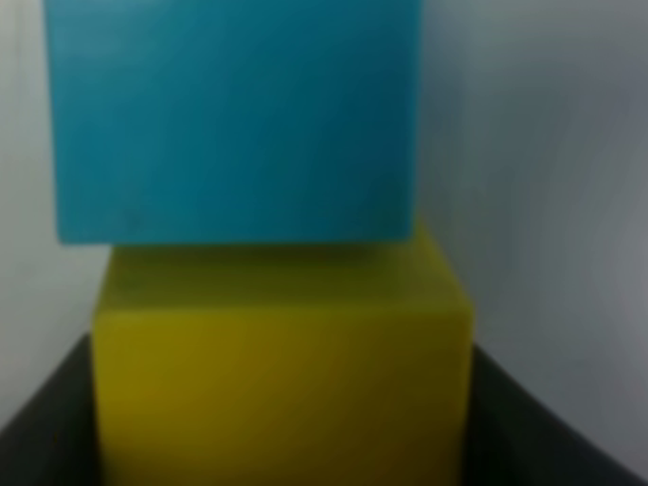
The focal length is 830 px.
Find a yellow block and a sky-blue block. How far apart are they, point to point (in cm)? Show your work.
Yellow block: at (302, 364), depth ≈ 9.1 cm
Sky-blue block: at (232, 14), depth ≈ 9.0 cm
Difference across the image ≈ 3.9 cm
Depth difference = 9.1 − 9.0 = 0.1 cm
Total distance = √(difference across the image² + depth difference²) = √(3.9² + 0.1²) = 3.9 cm
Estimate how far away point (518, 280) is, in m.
0.148
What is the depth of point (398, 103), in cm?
9.3
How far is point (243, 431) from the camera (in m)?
0.093
